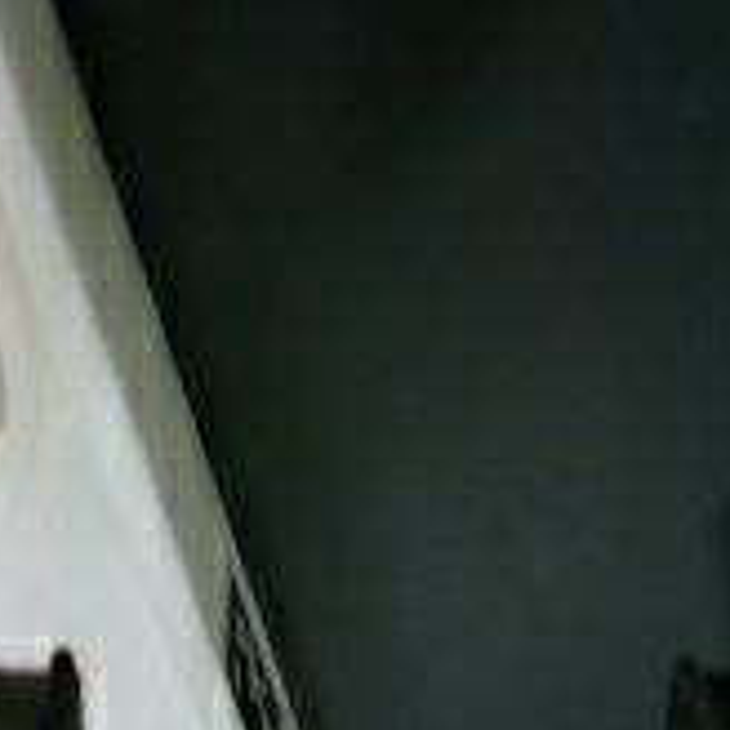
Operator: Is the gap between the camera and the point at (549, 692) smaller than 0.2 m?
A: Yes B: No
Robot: A
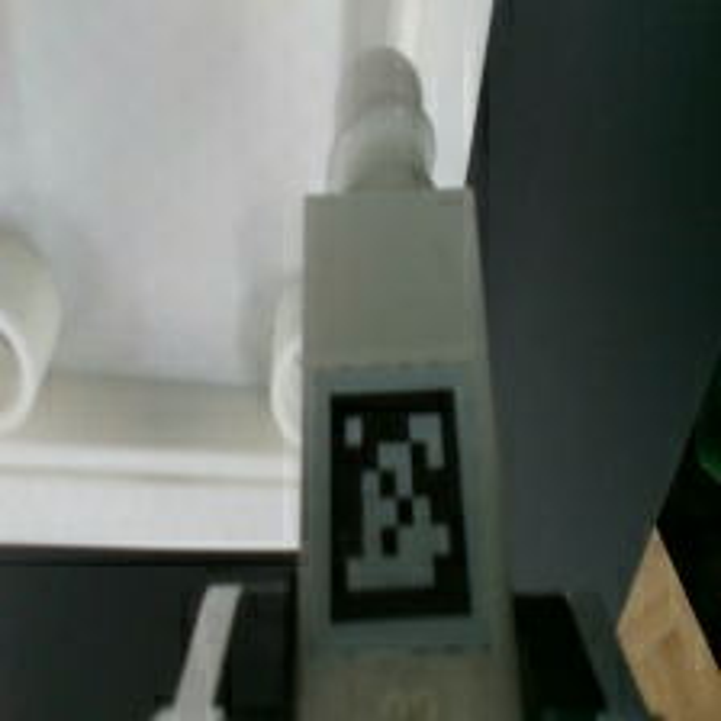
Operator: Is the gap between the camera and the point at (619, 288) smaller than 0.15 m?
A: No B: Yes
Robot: A
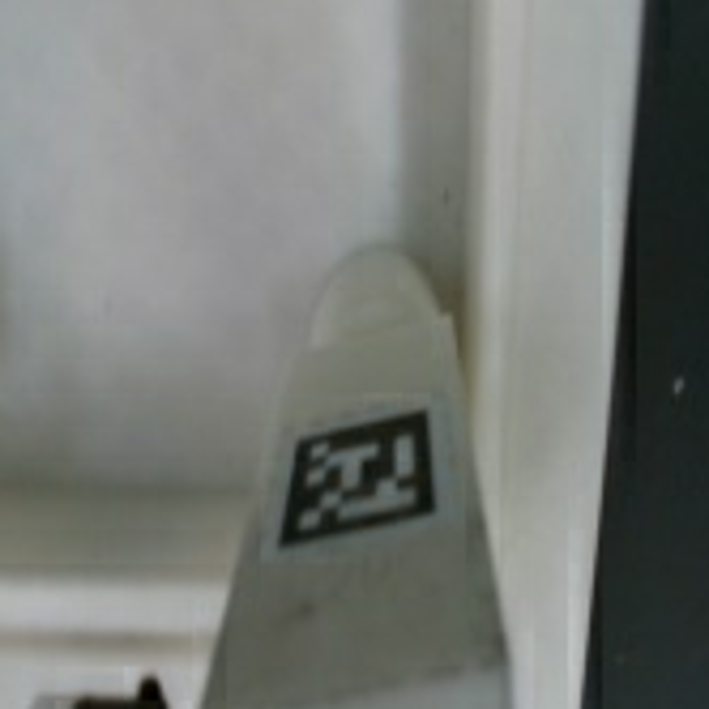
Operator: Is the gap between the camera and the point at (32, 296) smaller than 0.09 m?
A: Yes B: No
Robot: B
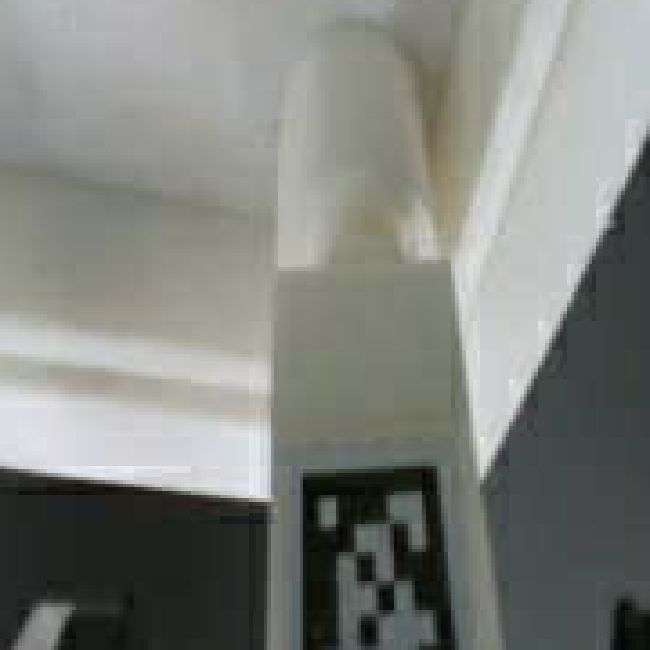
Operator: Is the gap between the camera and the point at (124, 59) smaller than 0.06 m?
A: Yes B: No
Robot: B
